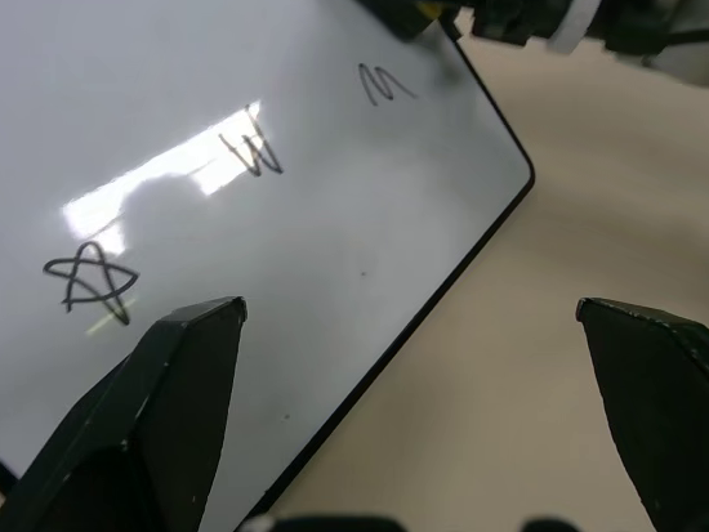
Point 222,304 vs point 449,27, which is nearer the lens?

Looks like point 222,304.

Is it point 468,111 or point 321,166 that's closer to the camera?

Point 321,166 is closer to the camera.

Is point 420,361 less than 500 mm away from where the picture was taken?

yes

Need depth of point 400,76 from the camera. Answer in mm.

It's 250 mm away.

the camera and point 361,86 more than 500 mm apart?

no

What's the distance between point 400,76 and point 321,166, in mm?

My estimate is 74 mm.

